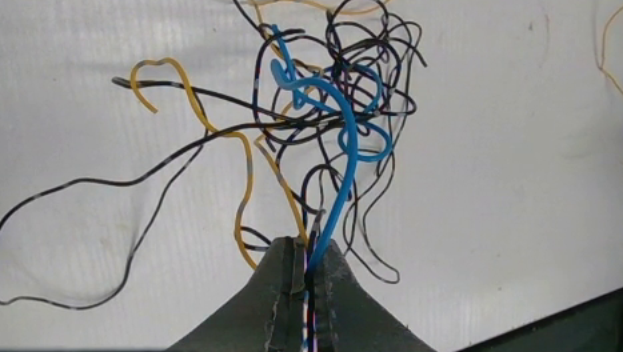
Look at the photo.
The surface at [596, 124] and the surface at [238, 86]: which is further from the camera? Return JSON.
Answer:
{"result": "surface at [596, 124]"}
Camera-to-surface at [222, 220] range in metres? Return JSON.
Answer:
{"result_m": 0.315}
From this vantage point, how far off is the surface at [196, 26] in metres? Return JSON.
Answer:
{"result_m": 0.283}
